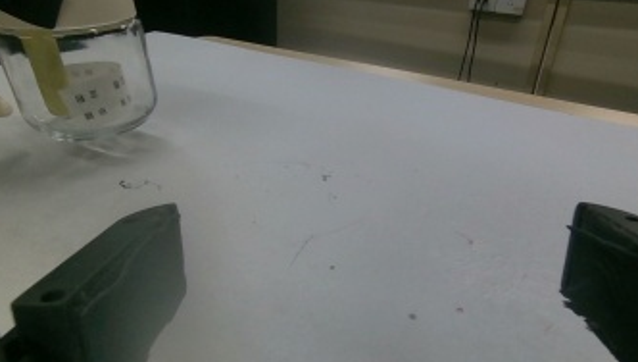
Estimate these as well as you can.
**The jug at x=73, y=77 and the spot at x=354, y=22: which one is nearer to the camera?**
the jug at x=73, y=77

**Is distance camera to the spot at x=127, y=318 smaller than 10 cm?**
yes

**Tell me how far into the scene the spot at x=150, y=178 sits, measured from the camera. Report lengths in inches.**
11.1 in

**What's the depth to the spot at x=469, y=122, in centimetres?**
35.9 cm

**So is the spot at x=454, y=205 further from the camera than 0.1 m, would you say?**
yes

